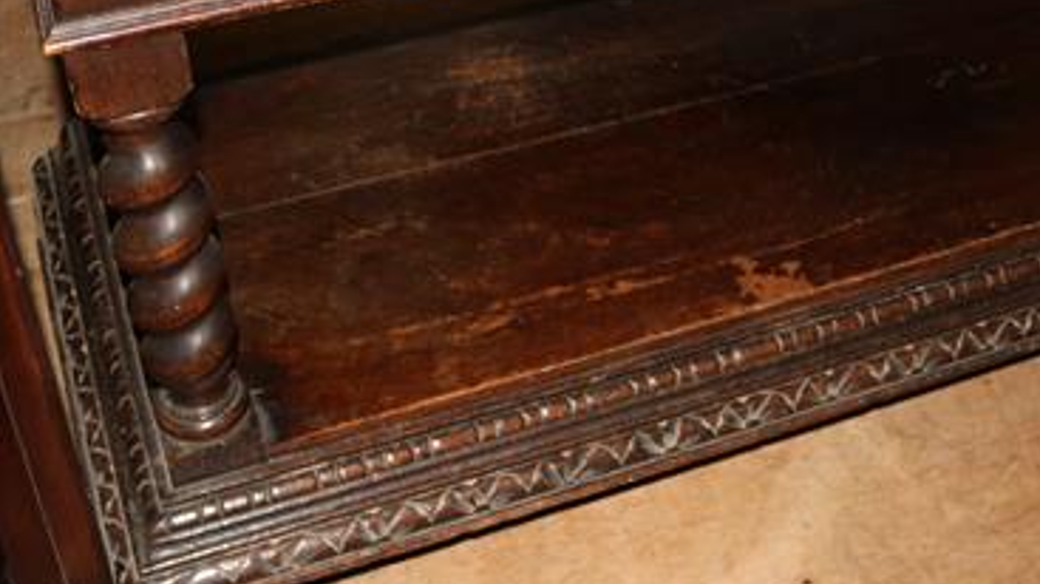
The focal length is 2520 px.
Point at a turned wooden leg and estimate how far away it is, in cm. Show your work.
Pixel: (165, 236)
Endpoints: (123, 46), (211, 443)
Span in the image = sqrt((211 - 123)^2 + (443 - 46)^2) = 407 px
Real span ≈ 33.9 cm
Depth = focal length * real span / span in the image = 2520 * 33.9 / 407 = 209.9 cm
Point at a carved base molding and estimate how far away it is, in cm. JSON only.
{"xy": [627, 401], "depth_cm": 233.5}
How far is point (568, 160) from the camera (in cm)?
260.1
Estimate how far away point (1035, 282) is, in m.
2.511
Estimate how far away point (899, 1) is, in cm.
292.5
